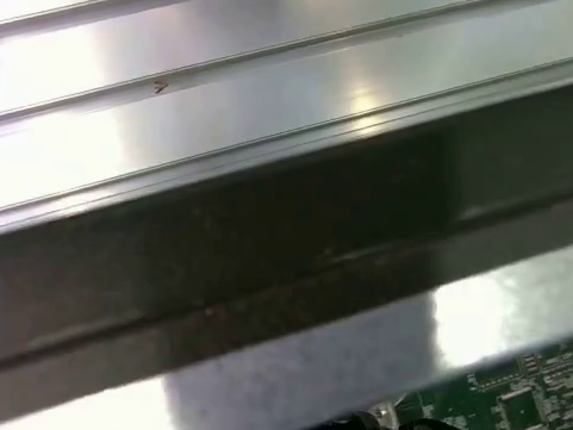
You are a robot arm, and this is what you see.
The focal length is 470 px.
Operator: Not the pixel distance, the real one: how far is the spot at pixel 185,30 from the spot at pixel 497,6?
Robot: approx. 14.5 centimetres
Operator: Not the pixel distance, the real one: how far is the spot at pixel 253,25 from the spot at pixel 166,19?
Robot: approx. 3.8 centimetres
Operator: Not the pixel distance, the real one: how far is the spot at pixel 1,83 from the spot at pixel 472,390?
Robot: approx. 22.9 centimetres
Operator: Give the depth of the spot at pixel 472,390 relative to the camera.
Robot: approx. 18.9 centimetres
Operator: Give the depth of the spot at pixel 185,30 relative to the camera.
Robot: approx. 20.5 centimetres
